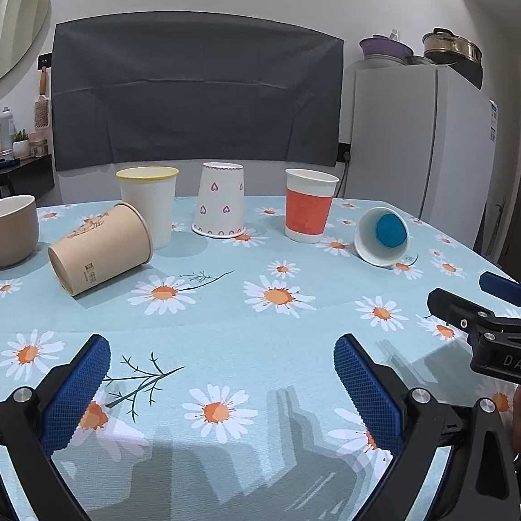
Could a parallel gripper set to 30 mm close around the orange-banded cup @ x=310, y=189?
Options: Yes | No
No
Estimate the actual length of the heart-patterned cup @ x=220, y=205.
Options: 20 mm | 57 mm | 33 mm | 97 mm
97 mm
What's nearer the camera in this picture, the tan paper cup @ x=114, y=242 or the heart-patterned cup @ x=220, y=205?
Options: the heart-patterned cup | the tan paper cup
the tan paper cup
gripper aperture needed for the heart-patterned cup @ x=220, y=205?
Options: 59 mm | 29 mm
59 mm
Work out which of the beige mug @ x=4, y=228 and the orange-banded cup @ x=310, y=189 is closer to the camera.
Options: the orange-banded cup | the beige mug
the beige mug
